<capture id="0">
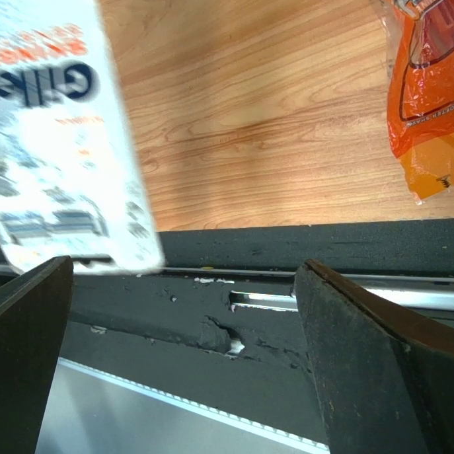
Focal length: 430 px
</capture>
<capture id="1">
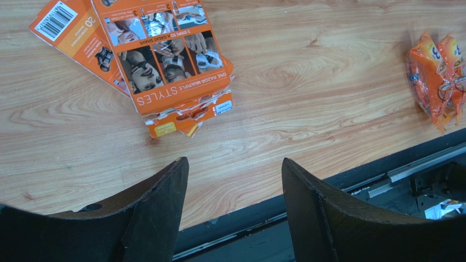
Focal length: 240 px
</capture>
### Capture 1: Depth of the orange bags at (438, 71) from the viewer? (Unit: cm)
37.2cm.

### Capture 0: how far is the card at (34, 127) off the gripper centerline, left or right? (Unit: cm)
7.5cm left.

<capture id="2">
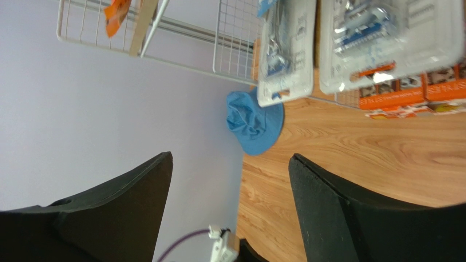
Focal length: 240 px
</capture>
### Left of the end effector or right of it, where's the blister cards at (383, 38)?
Right.

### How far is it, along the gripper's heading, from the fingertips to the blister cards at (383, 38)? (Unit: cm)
8.0cm.

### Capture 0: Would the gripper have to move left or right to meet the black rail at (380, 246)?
Right.

